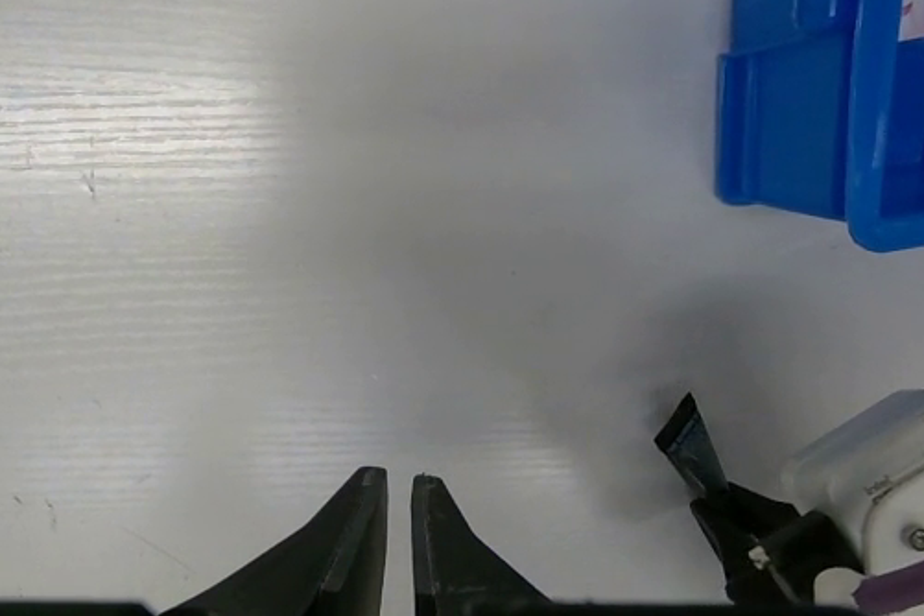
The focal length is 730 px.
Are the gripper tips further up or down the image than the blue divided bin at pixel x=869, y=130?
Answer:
Down
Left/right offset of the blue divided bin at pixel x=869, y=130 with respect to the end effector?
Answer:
Right: 12.7 cm
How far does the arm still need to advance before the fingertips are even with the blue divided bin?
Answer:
10.2 cm
